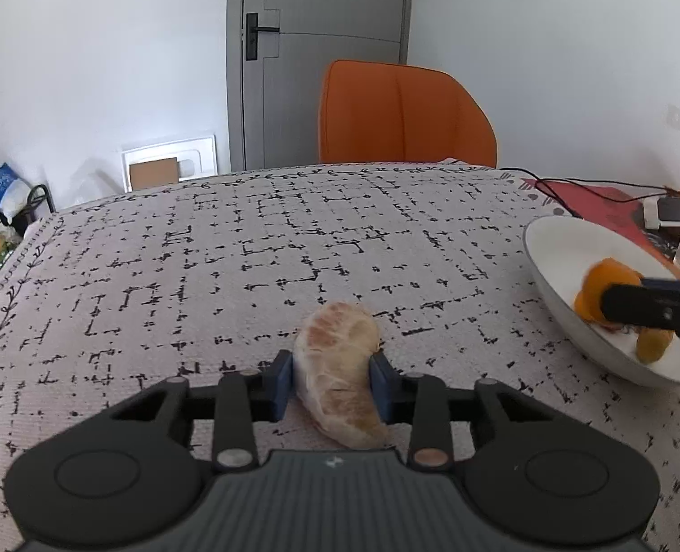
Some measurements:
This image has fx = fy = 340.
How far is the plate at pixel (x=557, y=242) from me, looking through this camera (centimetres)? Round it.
Approximately 25 cm.
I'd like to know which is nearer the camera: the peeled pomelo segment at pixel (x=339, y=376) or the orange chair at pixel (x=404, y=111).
I'd say the peeled pomelo segment.
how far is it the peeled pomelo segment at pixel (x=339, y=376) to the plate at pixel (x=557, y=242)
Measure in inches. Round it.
approx 9 in
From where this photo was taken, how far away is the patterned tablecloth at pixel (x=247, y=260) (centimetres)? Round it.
It's 24 cm away.
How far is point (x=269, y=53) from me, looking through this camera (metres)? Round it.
It's about 1.25 m away.
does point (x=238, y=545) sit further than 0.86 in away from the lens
yep
